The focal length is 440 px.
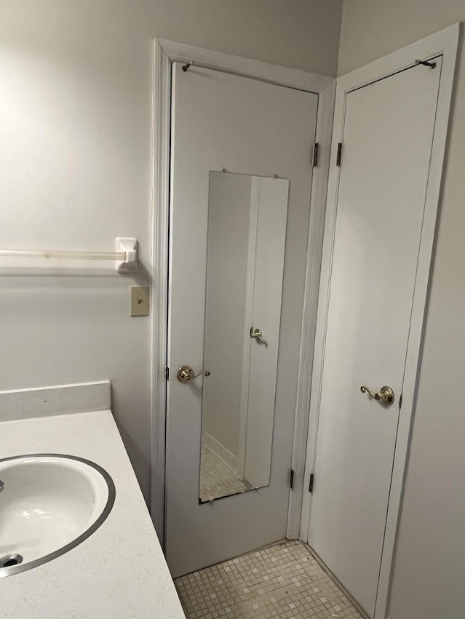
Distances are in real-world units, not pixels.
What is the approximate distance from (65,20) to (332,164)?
1032mm

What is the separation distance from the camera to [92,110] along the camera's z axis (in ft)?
4.45

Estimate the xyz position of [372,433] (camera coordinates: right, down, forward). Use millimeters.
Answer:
(513, 455, 1597)

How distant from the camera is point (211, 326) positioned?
5.48 ft

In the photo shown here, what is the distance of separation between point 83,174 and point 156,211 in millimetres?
254

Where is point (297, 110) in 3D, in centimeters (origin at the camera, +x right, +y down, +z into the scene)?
(24, -75, 165)

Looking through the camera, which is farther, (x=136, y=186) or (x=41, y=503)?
(x=136, y=186)

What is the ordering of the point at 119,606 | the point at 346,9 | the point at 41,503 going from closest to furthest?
the point at 119,606 < the point at 41,503 < the point at 346,9

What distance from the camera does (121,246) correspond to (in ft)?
4.77

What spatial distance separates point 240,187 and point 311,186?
314mm

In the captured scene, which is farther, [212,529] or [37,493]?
[212,529]

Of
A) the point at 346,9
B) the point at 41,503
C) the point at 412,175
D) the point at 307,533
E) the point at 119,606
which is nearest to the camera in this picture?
the point at 119,606

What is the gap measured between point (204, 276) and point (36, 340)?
0.60 meters

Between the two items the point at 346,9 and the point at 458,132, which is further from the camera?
the point at 346,9

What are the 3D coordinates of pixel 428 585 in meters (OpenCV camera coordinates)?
(0.64, 0.90, 1.43)

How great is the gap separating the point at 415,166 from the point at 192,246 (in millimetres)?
777

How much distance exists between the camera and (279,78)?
1.59 m

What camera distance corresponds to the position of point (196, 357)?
1651mm

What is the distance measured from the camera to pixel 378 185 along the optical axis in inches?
60.2

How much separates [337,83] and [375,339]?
996 mm

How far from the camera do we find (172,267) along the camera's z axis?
154 cm

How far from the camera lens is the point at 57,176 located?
1345 millimetres

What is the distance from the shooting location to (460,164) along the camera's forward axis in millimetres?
1249
